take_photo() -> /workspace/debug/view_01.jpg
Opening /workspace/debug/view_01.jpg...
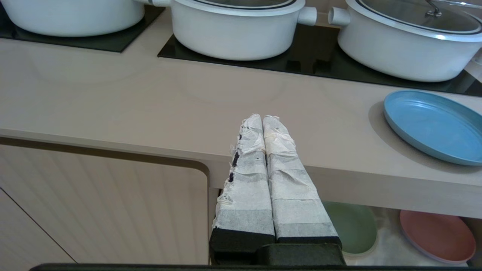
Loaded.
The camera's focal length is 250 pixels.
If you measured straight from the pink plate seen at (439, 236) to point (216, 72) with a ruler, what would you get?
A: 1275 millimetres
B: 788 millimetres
B: 788 millimetres
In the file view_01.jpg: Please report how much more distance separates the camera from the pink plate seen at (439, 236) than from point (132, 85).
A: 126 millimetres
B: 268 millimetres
B: 268 millimetres
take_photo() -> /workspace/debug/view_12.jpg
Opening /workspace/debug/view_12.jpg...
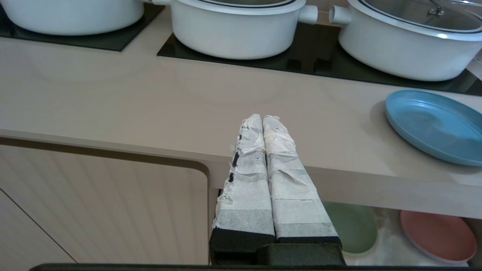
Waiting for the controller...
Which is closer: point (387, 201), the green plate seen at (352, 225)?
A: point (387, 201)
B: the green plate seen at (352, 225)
A: point (387, 201)
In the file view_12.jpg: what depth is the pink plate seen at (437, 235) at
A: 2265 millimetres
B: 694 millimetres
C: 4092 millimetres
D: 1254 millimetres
B: 694 millimetres
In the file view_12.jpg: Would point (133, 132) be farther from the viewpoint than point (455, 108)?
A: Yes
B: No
B: No
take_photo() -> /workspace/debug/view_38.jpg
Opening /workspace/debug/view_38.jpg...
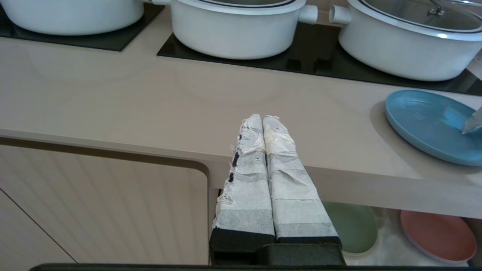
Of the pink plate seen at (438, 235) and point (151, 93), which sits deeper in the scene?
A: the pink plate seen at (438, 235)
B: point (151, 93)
A: the pink plate seen at (438, 235)
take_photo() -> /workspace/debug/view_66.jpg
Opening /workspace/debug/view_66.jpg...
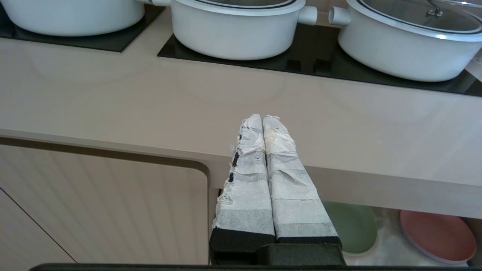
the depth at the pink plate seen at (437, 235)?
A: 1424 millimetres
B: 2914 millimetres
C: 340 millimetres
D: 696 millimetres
D: 696 millimetres
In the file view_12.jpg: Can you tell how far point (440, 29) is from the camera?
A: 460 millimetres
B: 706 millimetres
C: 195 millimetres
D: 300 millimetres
A: 460 millimetres
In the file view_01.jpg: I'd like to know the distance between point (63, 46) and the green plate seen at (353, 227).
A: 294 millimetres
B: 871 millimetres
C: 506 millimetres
B: 871 millimetres
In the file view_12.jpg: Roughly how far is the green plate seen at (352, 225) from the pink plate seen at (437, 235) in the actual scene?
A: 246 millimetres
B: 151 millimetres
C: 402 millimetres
A: 246 millimetres
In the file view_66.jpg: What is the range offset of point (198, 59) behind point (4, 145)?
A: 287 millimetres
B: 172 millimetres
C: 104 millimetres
B: 172 millimetres
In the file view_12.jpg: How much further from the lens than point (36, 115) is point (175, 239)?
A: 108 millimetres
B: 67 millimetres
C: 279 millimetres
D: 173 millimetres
D: 173 millimetres
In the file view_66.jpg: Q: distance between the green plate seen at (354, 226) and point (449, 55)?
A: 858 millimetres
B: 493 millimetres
B: 493 millimetres
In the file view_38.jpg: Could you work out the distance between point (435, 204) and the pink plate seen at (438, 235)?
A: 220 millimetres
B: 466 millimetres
B: 466 millimetres
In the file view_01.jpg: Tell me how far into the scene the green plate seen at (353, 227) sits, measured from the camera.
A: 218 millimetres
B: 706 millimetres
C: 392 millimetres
B: 706 millimetres
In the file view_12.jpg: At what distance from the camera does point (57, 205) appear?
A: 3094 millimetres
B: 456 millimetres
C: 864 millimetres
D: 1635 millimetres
B: 456 millimetres
